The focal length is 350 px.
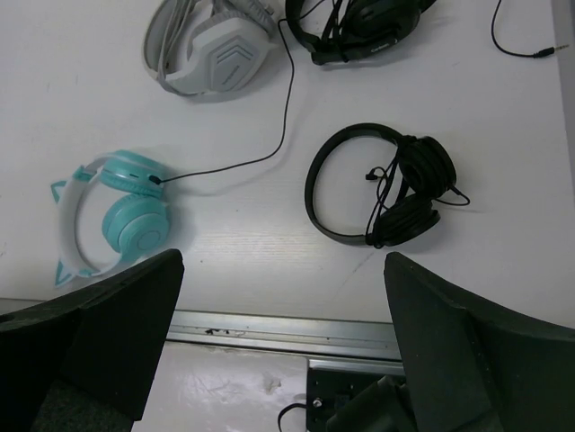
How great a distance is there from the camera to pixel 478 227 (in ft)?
1.32

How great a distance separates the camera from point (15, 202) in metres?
0.60

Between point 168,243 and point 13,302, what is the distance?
296 mm

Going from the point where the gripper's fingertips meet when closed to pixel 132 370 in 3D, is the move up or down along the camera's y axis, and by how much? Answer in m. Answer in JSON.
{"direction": "down", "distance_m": 0.028}

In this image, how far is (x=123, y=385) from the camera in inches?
3.95

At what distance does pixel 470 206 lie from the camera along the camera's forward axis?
16.05 inches

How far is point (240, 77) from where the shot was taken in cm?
48.4

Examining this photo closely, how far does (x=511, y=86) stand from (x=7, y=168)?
31.45 inches

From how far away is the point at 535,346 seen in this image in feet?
0.18

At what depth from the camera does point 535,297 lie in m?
0.37

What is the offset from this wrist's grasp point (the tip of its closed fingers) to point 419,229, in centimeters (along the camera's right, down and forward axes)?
(13.4, -0.2, 21.4)

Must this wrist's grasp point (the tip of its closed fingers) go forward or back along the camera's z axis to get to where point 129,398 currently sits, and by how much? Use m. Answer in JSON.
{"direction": "back", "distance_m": 0.045}

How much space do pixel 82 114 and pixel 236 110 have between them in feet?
0.95

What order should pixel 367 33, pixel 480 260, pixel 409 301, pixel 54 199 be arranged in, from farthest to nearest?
pixel 54 199, pixel 367 33, pixel 480 260, pixel 409 301

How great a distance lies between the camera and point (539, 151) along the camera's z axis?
39.9cm

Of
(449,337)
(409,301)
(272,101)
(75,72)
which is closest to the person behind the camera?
(449,337)

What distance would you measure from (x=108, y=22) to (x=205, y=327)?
1.818 feet

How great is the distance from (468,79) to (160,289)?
0.45 m

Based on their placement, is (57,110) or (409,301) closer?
(409,301)

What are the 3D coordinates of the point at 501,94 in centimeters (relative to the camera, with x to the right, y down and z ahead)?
(24.9, -14.3, 42.2)

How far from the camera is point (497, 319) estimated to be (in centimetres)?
7.7

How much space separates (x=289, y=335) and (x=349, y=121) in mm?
284

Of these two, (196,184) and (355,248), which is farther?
(196,184)

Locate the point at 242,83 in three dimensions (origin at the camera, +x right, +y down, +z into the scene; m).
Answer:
(-0.075, -0.184, 0.497)

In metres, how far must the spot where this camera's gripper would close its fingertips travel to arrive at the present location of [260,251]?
0.32

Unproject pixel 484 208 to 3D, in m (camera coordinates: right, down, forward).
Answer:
(0.218, -0.006, 0.403)
